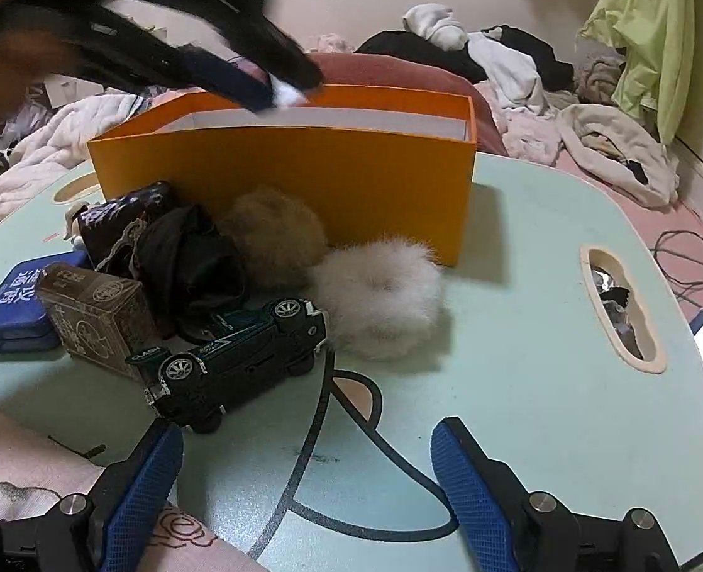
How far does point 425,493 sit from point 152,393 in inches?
3.61

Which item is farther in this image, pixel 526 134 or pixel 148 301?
pixel 526 134

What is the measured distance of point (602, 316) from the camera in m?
0.169

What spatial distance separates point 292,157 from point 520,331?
0.132m

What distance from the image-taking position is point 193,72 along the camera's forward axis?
148mm

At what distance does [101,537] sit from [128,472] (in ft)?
0.069

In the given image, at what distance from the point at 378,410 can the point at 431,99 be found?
0.224 meters

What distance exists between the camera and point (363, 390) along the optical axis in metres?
0.138

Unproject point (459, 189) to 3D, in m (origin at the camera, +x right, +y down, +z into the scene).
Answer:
(0.050, -0.045, 0.171)

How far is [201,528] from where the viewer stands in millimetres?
82

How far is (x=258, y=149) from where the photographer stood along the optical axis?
17.6 centimetres

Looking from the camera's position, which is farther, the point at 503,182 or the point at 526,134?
the point at 526,134

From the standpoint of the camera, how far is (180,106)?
0.943 feet

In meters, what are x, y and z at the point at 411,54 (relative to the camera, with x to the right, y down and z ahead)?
(0.179, -0.628, 0.911)

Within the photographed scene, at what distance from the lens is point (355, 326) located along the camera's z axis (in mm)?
139

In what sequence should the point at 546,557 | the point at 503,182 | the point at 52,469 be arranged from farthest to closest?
1. the point at 503,182
2. the point at 52,469
3. the point at 546,557

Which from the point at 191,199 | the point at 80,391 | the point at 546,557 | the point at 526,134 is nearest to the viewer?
the point at 546,557

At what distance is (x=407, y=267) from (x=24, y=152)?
1.229 meters

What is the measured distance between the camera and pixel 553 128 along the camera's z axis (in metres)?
0.759

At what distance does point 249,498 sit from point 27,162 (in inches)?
44.61

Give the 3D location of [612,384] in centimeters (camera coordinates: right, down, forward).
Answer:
(11.6, 3.9, 13.7)

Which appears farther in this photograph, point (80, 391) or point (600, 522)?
point (80, 391)

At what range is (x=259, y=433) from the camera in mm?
123
